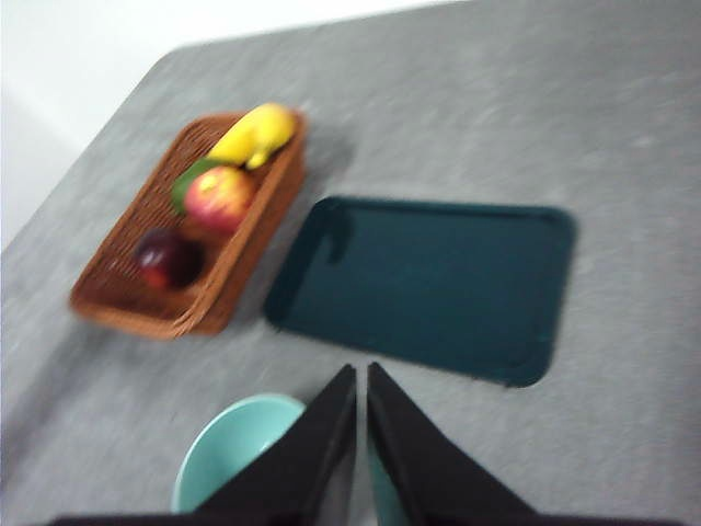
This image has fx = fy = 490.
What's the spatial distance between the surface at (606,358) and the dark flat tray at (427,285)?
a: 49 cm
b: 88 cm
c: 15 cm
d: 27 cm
c
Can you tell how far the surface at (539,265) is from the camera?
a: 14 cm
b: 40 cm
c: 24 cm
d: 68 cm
b
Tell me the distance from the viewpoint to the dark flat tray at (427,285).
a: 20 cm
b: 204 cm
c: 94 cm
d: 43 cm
d
